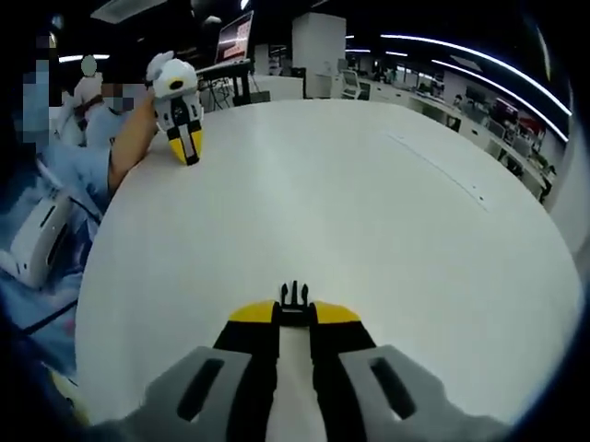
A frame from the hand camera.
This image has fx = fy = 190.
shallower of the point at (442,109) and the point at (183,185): point at (183,185)
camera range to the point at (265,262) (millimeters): 155
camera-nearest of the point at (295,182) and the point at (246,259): point at (246,259)
